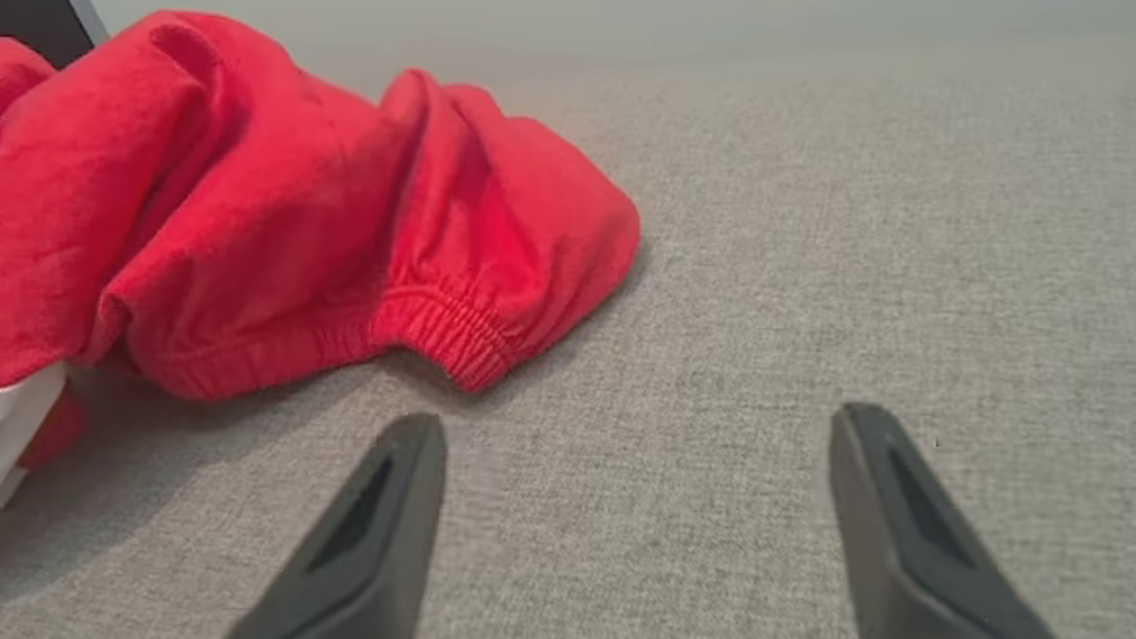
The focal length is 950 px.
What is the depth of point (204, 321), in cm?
23.8
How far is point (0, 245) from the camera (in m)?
0.215
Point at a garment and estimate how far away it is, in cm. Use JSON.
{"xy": [197, 216], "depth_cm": 22.7}
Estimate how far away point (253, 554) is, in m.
0.220
